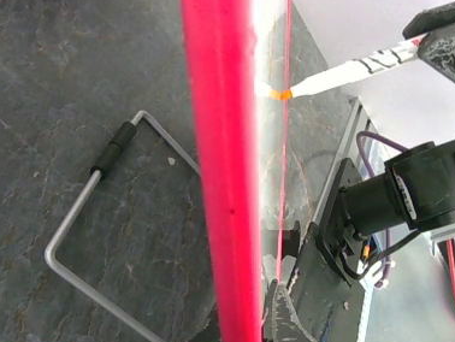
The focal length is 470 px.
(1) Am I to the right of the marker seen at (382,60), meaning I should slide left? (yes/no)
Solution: no
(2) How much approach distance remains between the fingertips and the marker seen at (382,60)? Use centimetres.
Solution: 13 centimeters
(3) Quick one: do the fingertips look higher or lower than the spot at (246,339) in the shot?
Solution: higher
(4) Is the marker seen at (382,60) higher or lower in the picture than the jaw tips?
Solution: higher
